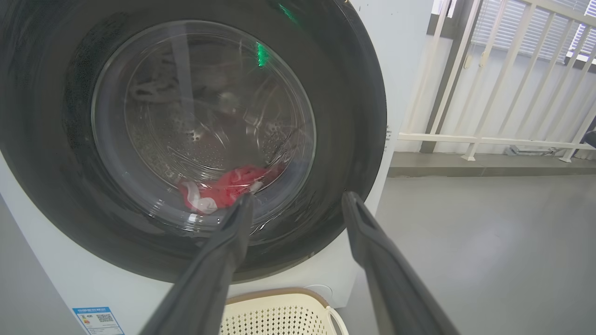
The image puts the clothes seen at x=223, y=189 at a depth of 42.5 centimetres.
The camera sees the spot at x=398, y=27 at a depth of 29.8 centimetres.
The spot at x=52, y=69 has a depth from the camera of 22.1 centimetres.
The z-distance from the camera to the spot at x=184, y=32 is 26.3 centimetres.
Of the spot at x=285, y=272 and the spot at x=391, y=107, the one nearer the lens is the spot at x=391, y=107.
